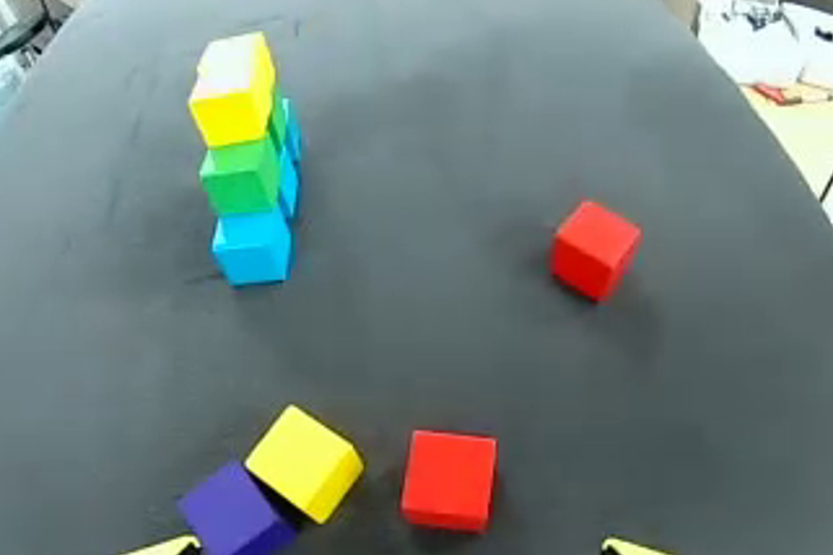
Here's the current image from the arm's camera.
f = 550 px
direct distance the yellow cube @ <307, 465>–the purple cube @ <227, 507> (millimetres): 34
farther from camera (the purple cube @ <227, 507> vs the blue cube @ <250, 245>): blue cube
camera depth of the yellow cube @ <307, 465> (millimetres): 195
